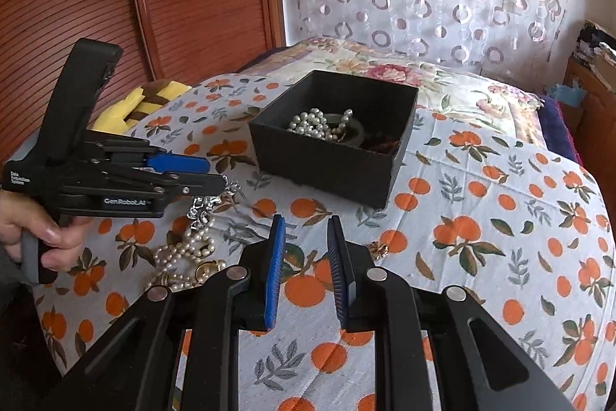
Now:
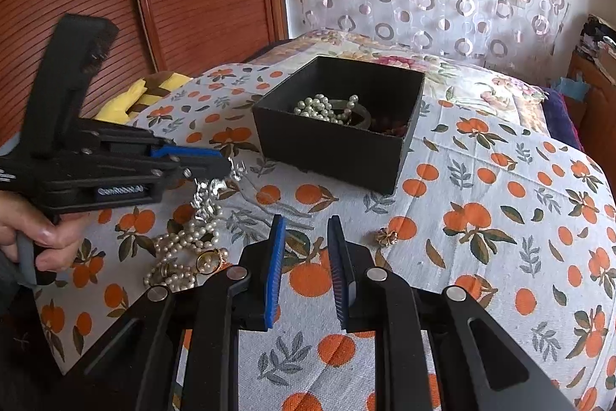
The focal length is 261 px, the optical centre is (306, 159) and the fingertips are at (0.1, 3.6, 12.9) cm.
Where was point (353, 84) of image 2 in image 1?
[348, 97]
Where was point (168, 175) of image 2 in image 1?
[168, 191]
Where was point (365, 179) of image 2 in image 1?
[358, 193]
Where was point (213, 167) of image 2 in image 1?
[209, 184]
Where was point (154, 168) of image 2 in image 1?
[155, 184]
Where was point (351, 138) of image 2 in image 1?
[344, 154]
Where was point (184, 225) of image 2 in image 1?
[182, 236]
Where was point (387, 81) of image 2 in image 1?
[381, 95]
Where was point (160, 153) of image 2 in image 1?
[159, 165]
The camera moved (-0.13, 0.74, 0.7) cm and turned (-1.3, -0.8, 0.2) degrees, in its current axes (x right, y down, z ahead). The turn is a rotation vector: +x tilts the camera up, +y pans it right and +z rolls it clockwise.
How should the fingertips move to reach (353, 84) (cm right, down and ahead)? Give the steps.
Same point in image 1: (348, 97)
Lens distortion: small
With the camera's turn undone = (348, 97) rotated by (1.3, 0.8, -0.2) degrees = (352, 90)
Shift in y = 90 − 84 = 6 px, too small to triangulate
Depth by eye ≈ 28.0 cm
Right of the camera ≈ 5.3 cm
Down from the camera ≈ -8.4 cm
From the fingertips = (right, down, depth) − fingertips = (5.3, -8.4, 28.0) − (0.1, 3.6, 12.9) = (5.2, -12.0, 15.1) cm
Would closing now pinch that exact spot? no
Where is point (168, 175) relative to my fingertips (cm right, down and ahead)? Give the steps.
Same point in image 1: (168, 191)
Lens distortion: too large to triangulate
Depth by eye ≈ 13.7 cm
Right of the camera ≈ -8.1 cm
Down from the camera ≈ 0.9 cm
From the fingertips = (right, down, depth) − fingertips = (-8.1, 0.9, 13.7) − (0.1, 3.6, 12.9) = (-8.2, -2.7, 0.8) cm
Would closing now pinch that exact spot? no
